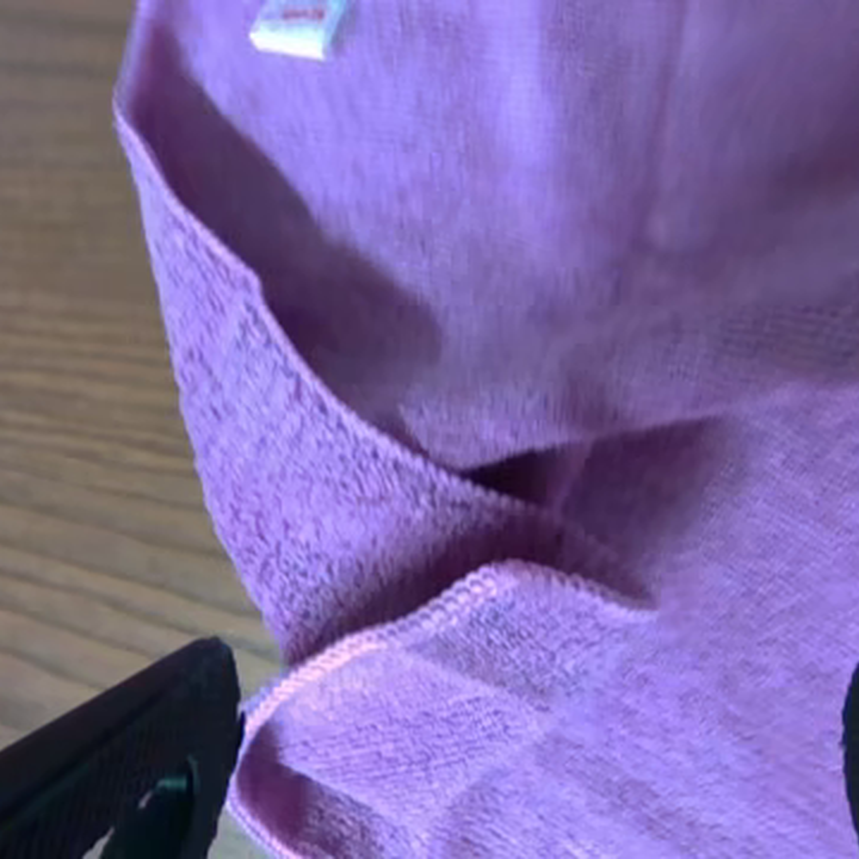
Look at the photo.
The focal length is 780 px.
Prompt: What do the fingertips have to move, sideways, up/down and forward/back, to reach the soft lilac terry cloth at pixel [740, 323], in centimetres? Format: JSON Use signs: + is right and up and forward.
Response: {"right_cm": 4.0, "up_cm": 2.5, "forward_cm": 7.8}

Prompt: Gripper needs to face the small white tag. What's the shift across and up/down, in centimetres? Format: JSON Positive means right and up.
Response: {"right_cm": -6.4, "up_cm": 8.0}

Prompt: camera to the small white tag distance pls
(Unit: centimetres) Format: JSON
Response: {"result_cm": 19.9}

